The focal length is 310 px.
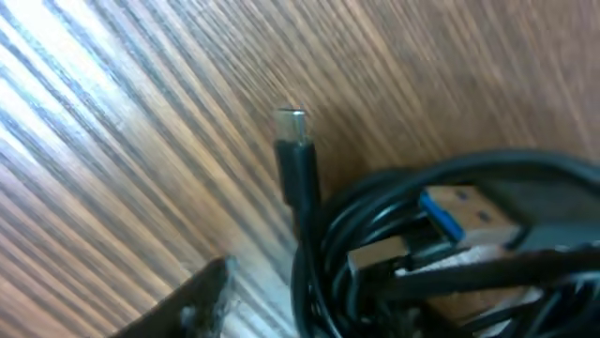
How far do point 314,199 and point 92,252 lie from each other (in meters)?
0.07

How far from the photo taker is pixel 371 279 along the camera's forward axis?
73 mm

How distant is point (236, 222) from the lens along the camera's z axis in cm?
9.3

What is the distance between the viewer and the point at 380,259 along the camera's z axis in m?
0.07

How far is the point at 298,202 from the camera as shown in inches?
3.10

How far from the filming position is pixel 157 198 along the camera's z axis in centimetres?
8.9

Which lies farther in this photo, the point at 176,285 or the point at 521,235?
the point at 176,285

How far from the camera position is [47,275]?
0.314 feet

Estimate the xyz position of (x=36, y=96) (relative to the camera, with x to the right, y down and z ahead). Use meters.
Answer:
(-0.068, -0.019, 0.078)

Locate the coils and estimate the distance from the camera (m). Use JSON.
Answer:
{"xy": [327, 253], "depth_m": 0.082}

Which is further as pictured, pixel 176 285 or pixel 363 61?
pixel 176 285

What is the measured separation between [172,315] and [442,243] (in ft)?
0.19

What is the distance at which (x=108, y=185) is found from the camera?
0.285ft

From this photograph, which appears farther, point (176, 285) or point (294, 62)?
point (176, 285)

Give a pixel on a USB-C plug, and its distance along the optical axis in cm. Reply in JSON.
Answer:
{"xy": [292, 131], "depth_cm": 8.3}

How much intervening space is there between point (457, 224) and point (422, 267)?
14 millimetres

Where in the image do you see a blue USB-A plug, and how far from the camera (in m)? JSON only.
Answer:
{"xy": [458, 211], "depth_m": 0.065}

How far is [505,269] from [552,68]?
5.8 cm

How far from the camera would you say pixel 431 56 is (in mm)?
80

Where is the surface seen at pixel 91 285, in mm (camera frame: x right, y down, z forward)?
(-68, 38, 98)
